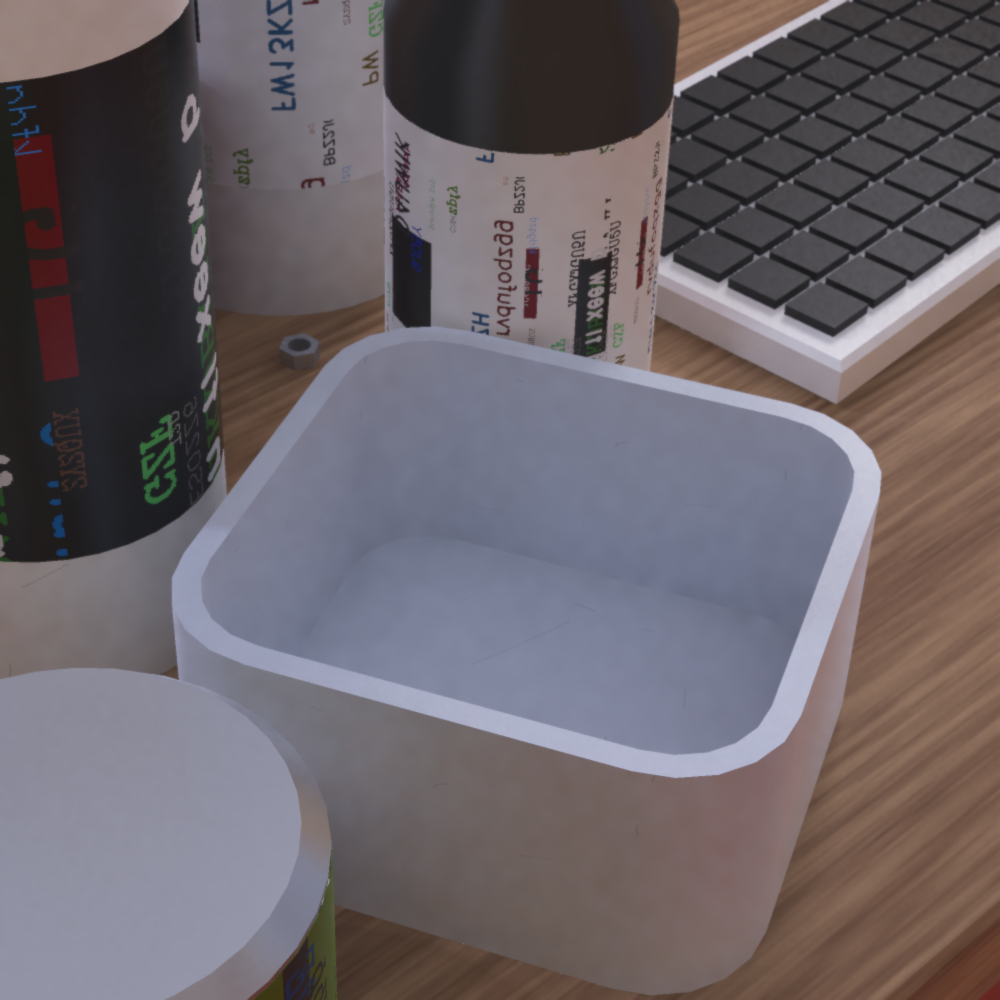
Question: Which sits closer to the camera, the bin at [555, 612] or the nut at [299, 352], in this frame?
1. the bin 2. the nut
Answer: 1. the bin

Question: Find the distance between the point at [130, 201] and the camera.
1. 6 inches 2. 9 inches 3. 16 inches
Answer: 3. 16 inches

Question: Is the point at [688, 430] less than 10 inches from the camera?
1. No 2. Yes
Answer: 1. No

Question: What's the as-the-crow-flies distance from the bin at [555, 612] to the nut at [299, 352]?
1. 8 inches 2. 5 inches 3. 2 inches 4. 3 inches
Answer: 2. 5 inches

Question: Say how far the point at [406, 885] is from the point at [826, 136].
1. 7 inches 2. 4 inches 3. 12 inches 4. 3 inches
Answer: 3. 12 inches

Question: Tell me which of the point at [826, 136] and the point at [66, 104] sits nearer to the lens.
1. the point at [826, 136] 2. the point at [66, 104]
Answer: 2. the point at [66, 104]

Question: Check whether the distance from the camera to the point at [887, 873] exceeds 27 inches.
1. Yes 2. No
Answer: 2. No

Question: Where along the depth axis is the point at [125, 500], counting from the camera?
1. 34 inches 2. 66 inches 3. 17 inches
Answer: 3. 17 inches

